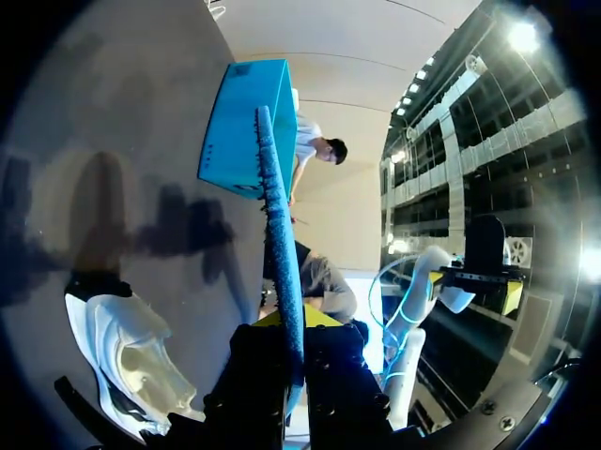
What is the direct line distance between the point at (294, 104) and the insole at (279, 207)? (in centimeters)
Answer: 59.9 centimeters
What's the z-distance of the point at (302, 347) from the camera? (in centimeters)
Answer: 6.1 centimeters
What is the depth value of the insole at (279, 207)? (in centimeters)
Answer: 6.1 centimeters
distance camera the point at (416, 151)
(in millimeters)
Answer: 4916 millimeters
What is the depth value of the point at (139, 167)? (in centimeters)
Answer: 18.8 centimeters
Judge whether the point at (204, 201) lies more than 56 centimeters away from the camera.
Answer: no
